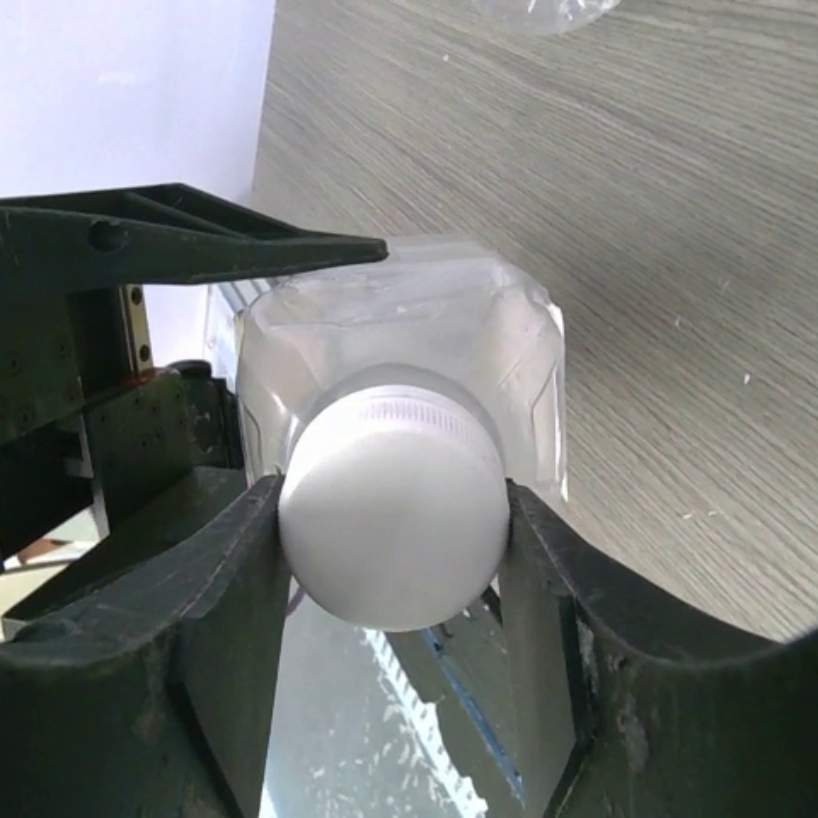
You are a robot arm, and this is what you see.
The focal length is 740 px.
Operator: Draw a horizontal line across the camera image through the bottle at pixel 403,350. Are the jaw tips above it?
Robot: no
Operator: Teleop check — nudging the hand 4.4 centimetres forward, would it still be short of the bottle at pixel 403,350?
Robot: no
